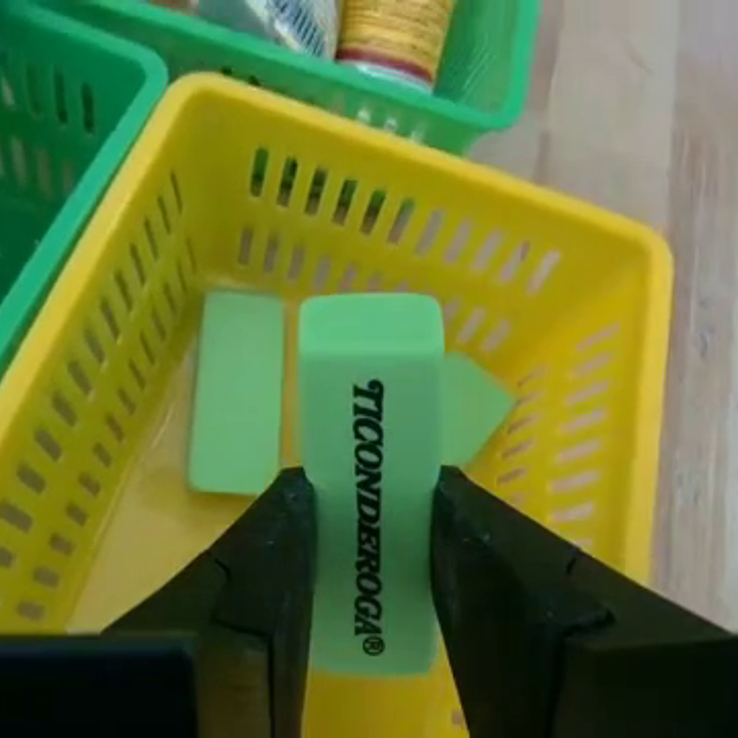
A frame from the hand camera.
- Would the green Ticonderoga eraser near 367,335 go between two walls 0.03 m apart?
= Yes.
